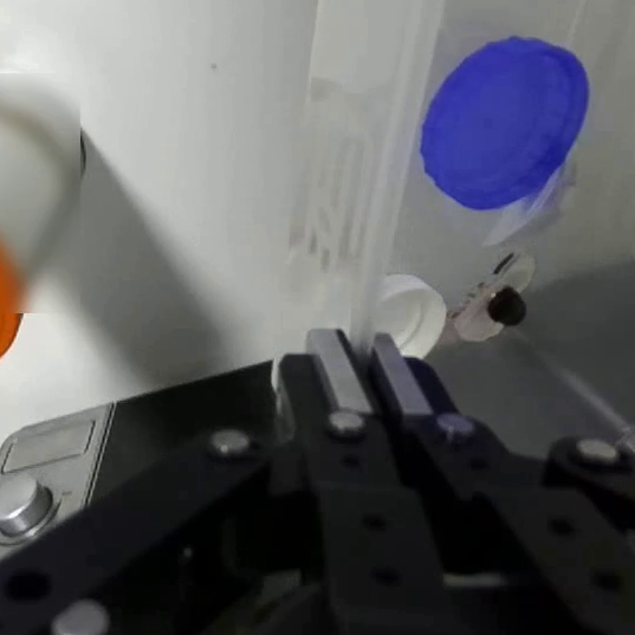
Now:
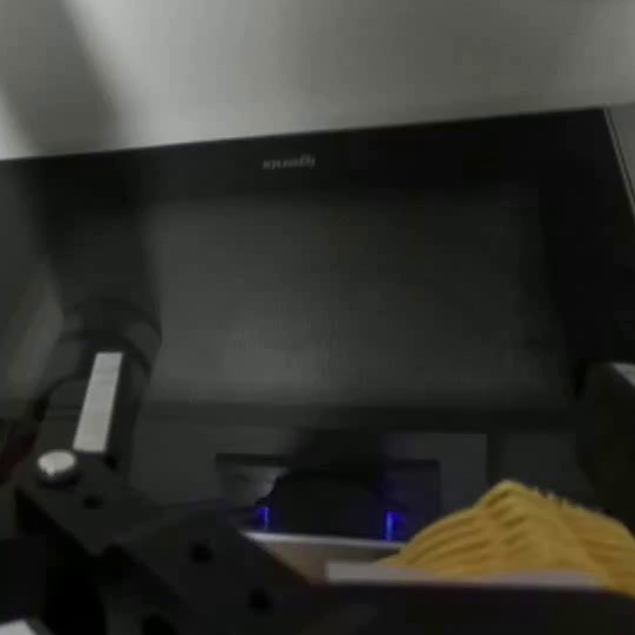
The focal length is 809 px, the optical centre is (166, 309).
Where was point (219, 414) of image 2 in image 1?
out of view
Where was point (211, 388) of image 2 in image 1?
hidden
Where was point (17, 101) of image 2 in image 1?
[127, 344]
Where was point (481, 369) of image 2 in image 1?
out of view
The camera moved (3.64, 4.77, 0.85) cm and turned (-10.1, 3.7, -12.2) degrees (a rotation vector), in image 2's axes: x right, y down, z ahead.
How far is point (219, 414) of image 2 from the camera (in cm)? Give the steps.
Match in image 1: out of view, so can't triangulate
Estimated depth ≈ 28.9 cm
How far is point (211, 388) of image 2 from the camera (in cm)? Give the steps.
Match in image 1: hidden, so can't triangulate
Estimated depth ≈ 30.0 cm
